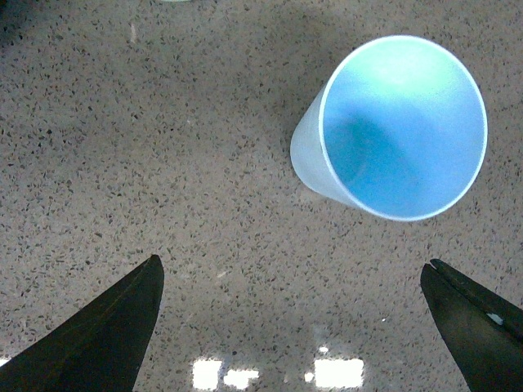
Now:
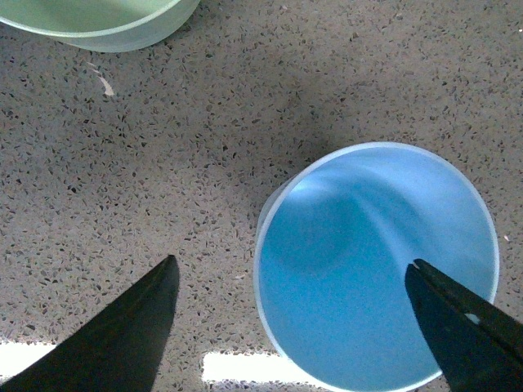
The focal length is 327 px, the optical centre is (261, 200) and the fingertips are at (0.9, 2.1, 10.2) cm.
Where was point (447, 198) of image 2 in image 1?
[444, 92]
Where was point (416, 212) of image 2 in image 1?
[420, 114]
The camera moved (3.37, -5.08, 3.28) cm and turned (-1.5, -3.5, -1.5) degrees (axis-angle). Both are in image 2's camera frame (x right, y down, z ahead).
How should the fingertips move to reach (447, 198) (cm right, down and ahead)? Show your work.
Match in image 1: (444, 92)
Lens distortion: small
Without the rotation = (444, 92) rotated by (1.5, 3.5, 1.5) degrees = (476, 83)
Shift in y = 83 - 198 = -115 px
Pixels from centre = 83 - 200 = -117 px
Depth = (focal length · move down - pixels from centre · move ahead) / shift = (327 · (-5.08) - (-117) · 3.28) / (-115) = (-1661.16 - (-383.76)) / (-115) = -1277.4 / (-115) = 11.1 cm
Right of the camera = (x - centre x) · depth / focal length = (447 - 261) · 11.1 / 327 = 6.3 cm
Down from the camera = (y - centre y) · depth / focal length = (198 - 200) · 11.1 / 327 = -0.1 cm
Offset = (right, down, depth) - fingertips = (6.3, -0.1, 11.1) - (0.9, 2.1, 10.2) = (5.4, -2.2, 0.9) cm
Would closing now pinch that exact spot? no
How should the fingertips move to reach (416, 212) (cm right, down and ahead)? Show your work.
Match in image 1: (420, 114)
Lens distortion: small
Without the rotation = (420, 114) rotated by (1.5, 3.5, 1.5) degrees = (449, 106)
Shift in y = 106 - 212 = -106 px
Pixels from centre = 106 - 200 = -94 px
Depth = (focal length · move down - pixels from centre · move ahead) / shift = (327 · (-5.08) - (-94) · 3.28) / (-106) = (-1661.16 - (-308.32)) / (-106) = -1352.84 / (-106) = 12.8 cm
Right of the camera = (x - centre x) · depth / focal length = (416 - 261) · 12.8 / 327 = 6.1 cm
Down from the camera = (y - centre y) · depth / focal length = (212 - 200) · 12.8 / 327 = 0.5 cm
Offset = (right, down, depth) - fingertips = (6.1, 0.5, 12.8) - (0.9, 2.1, 10.2) = (5.2, -1.6, 2.6) cm
Would closing now pinch that exact spot? no
